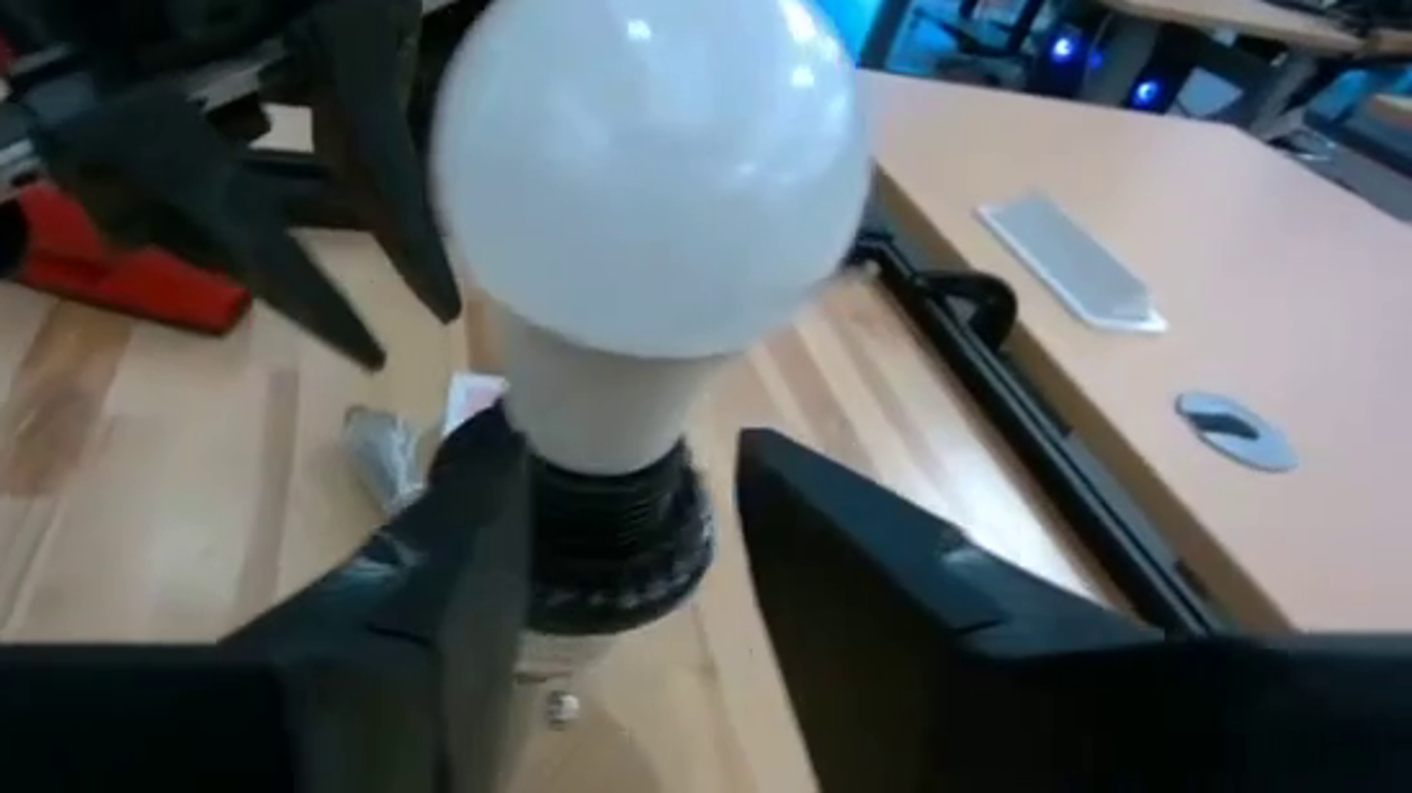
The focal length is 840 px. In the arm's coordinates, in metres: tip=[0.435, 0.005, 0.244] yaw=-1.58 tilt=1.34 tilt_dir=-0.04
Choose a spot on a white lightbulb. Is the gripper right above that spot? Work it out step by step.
White lightbulb: at (733, 132)
Going straight down, the gripper lands: below the picture
Gap right in the picture ~ 0.000 m
Gap up in the picture ~ 0.014 m
Picture right, in the arm's axes = (cos(yaw), sin(yaw)) = (cos(-1.58), sin(-1.58)) = (-0.009, -1.000)
Picture up, in the arm's axes = (-sin(yaw), cos(yaw)) = (1.000, -0.009)
Move = gap right * picture right + gap up * picture up = 0.000 * (-0.009, -1.000) + 0.014 * (1.000, -0.009) = (0.014, 0.000) m
Goal = tip + move = (0.435, 0.005) + (0.014, 0.000) = (0.449, 0.005) m
Distance to move = sqrt(0.014**2 + 0.000**2) = 0.014 m
Lined up (within 0.02 m)? 0.014 < 0.02, so yes
